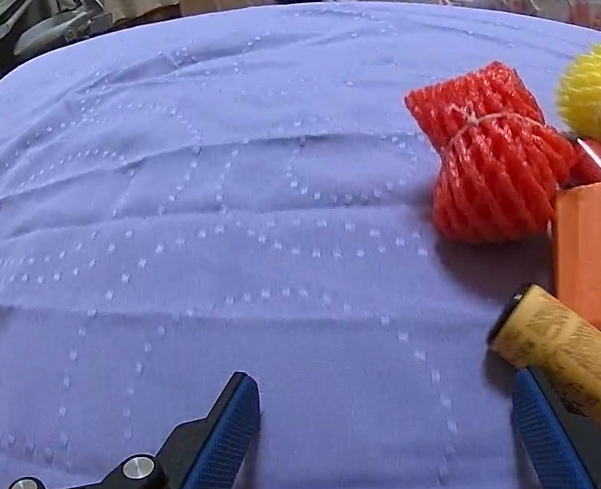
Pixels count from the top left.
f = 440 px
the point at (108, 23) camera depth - 183 cm
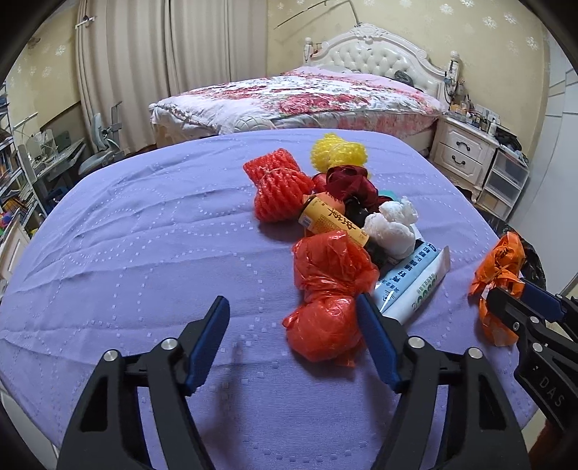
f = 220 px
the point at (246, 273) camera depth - 16 cm
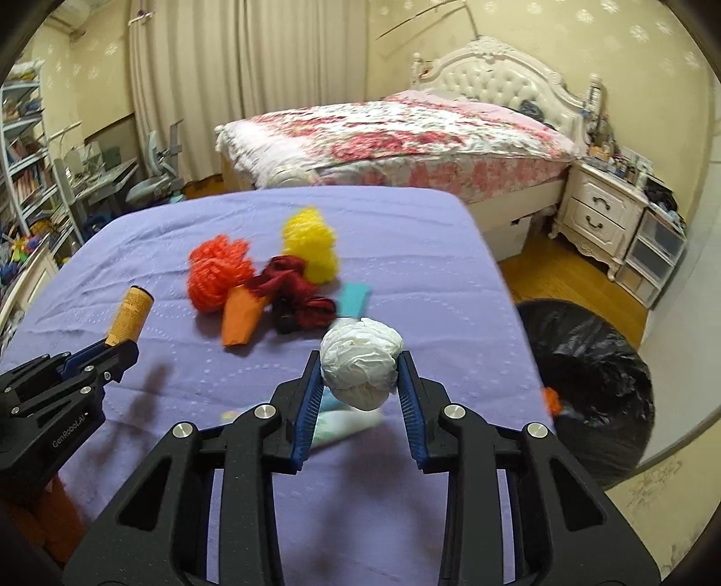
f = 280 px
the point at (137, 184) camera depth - 163 cm
